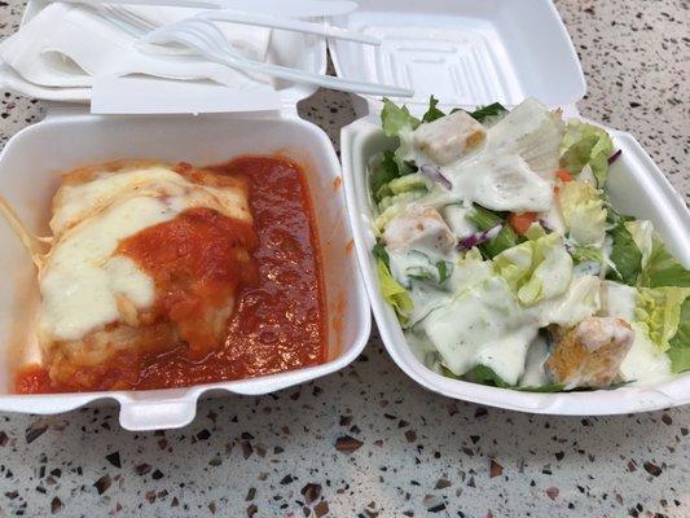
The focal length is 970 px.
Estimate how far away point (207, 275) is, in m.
0.385
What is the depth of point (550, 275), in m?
0.384
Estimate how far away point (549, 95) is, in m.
0.511
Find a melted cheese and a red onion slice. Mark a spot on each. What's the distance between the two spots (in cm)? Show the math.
Melted cheese: pixel (99, 236), depth ≈ 38.3 cm
Red onion slice: pixel (479, 237), depth ≈ 39.9 cm
Difference across the image ≈ 15.2 cm
Depth difference = 39.9 - 38.3 = 1.6 cm
Total distance = √(difference across the image² + depth difference²) = √(15.2² + 1.6²) = 15.3 cm
